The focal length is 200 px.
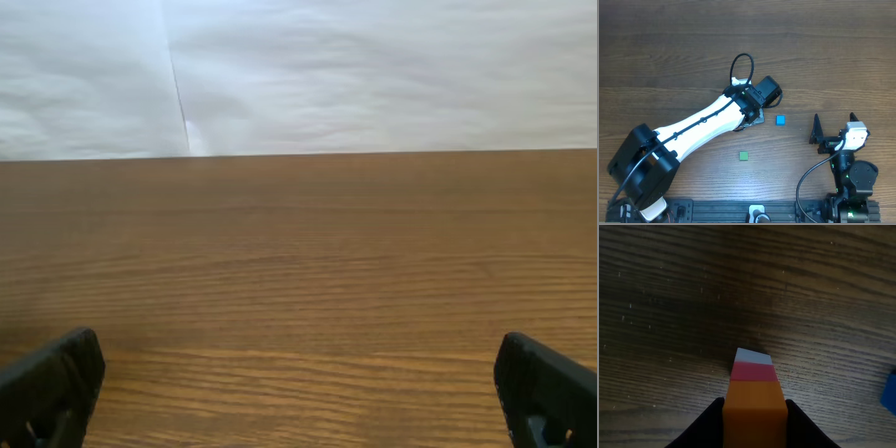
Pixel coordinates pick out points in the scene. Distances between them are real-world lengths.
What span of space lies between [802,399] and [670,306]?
0.126 meters

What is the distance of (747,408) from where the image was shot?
7.8cm

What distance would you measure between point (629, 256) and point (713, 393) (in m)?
0.119

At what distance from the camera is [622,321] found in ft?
0.500

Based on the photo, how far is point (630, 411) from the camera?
166mm

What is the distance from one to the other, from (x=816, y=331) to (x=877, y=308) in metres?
0.048

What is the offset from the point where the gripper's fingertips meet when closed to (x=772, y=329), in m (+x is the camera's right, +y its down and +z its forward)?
(0.017, -0.041, 0.055)

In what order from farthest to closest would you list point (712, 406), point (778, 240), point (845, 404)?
point (845, 404) > point (778, 240) > point (712, 406)

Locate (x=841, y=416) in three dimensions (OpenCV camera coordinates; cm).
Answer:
(7.8, 6.7, 16.4)

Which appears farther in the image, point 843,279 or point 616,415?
point 616,415

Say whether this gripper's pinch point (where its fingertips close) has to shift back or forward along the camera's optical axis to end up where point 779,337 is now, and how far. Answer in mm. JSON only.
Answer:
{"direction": "forward", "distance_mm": 56}

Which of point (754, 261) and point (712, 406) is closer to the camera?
point (712, 406)

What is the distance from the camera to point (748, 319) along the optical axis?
5.92 inches

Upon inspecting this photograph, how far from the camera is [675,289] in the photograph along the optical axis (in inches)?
5.80

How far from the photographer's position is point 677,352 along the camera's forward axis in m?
0.156

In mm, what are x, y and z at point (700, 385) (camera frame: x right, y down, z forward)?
(-37, 39, 161)

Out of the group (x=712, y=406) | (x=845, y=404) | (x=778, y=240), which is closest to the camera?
(x=712, y=406)

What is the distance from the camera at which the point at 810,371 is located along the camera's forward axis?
6.18 inches

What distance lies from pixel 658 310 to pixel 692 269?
0.129 ft

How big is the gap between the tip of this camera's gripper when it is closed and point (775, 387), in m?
0.016

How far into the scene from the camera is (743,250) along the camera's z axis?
0.465ft

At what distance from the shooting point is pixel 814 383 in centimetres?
15.9

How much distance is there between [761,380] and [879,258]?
0.123 m

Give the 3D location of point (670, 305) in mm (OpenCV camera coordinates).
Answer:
(-56, -23, 150)

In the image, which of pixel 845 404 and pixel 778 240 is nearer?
pixel 778 240

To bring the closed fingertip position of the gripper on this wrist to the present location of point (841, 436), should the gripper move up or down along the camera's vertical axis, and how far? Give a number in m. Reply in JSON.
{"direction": "down", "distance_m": 0.049}

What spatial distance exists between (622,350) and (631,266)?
6.4 centimetres
